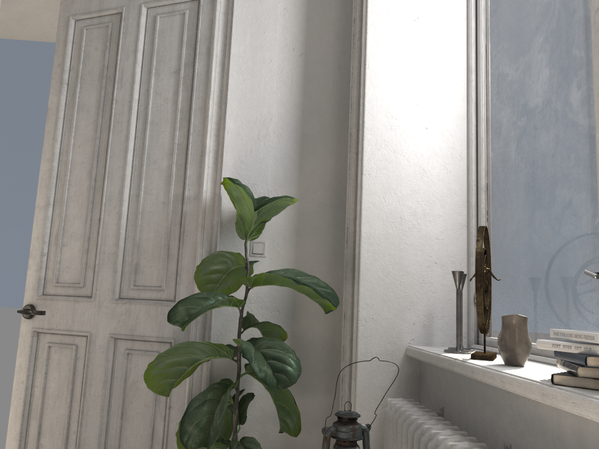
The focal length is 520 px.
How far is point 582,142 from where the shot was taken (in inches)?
59.4

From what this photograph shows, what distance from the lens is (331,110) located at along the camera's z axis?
2.63m

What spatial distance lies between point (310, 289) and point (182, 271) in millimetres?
771

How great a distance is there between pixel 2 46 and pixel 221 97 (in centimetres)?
4087

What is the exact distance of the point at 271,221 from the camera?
8.27ft

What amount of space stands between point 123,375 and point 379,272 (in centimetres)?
136

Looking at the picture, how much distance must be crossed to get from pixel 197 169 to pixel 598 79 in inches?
69.1

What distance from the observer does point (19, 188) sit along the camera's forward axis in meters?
39.4

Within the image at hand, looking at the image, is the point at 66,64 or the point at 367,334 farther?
the point at 66,64

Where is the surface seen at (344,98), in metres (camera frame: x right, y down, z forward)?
(0.23, -0.66, 2.64)

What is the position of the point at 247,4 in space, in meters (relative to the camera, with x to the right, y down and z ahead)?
(-0.27, -1.16, 2.68)

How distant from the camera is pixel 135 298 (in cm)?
258

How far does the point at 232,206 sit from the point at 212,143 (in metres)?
0.33

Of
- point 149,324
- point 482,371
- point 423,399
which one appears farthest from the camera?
point 149,324

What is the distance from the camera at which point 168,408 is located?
2.40 metres

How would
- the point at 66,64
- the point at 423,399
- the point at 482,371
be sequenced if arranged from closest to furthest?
the point at 482,371
the point at 423,399
the point at 66,64

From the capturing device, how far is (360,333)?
2.11m

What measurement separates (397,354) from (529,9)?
1395mm

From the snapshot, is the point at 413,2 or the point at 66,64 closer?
the point at 413,2

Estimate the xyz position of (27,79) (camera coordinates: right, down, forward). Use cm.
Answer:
(-1962, -1079, 3737)

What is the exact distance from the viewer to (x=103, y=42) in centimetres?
291

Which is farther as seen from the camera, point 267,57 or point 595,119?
point 267,57

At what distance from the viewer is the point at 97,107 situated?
2852 mm
